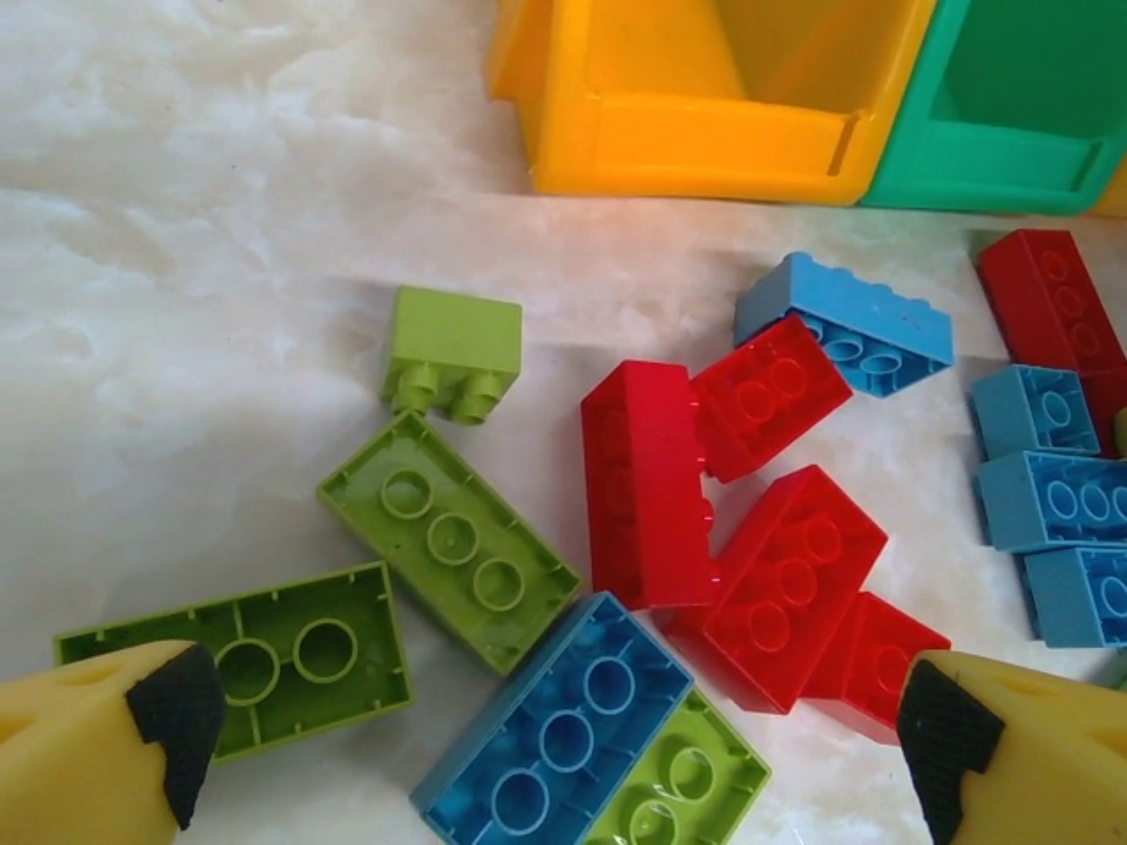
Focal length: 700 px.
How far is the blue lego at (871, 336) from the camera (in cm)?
22.7
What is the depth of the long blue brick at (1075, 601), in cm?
22.9
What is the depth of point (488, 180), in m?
0.23
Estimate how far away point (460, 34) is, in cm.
24.1
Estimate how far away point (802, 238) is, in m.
0.26
